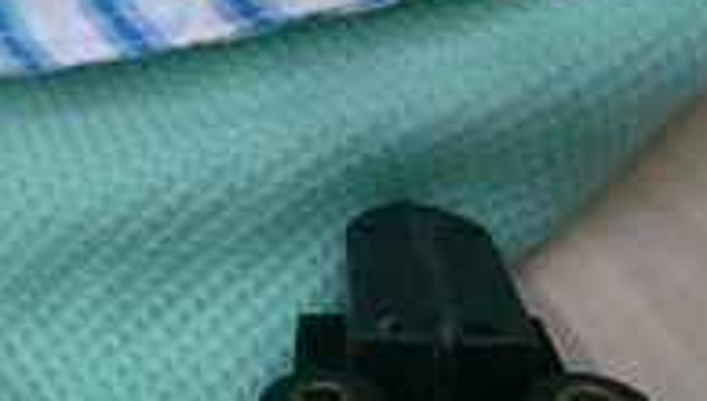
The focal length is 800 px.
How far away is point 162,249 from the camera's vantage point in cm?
8.4

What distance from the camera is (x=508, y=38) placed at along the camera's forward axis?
96 mm

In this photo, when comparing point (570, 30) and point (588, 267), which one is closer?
point (570, 30)

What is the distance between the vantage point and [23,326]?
0.082m

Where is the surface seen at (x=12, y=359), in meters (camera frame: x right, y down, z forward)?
(-0.036, 0.017, 0.081)

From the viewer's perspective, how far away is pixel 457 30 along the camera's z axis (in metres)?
0.097

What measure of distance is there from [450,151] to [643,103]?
0.080 feet

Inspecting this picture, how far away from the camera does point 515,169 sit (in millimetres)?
93

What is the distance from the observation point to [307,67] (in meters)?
0.095

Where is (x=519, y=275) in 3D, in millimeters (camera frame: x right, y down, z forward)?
(22, 10, 105)

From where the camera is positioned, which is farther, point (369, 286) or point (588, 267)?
point (588, 267)

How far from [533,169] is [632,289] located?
32mm

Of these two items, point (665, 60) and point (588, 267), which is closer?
point (665, 60)

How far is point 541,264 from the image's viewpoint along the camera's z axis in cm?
10.7

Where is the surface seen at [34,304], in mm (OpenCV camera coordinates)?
(-34, 11, 83)

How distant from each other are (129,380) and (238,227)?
2.0 cm

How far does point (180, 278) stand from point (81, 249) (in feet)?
0.035

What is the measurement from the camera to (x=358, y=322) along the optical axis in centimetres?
7.4

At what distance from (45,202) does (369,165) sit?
0.035 m

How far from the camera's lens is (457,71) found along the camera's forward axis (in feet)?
0.307

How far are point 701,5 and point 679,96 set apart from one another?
11 millimetres
